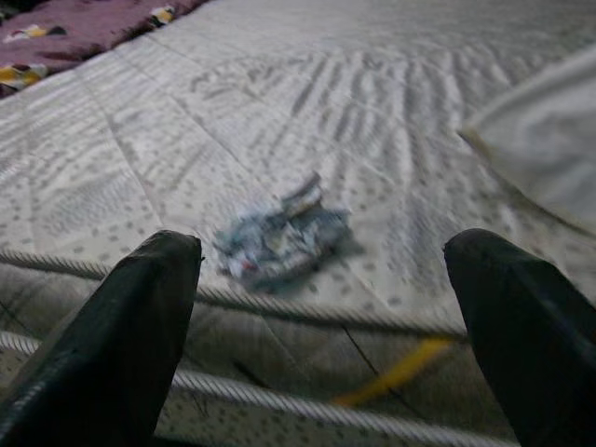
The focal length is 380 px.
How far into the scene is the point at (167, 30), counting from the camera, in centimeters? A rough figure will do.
93 cm
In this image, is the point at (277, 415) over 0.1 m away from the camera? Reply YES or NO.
YES
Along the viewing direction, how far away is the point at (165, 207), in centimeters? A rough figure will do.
34 cm
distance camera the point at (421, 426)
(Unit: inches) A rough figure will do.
9 in
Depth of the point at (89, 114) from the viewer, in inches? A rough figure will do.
21 in
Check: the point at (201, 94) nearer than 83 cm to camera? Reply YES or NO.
YES
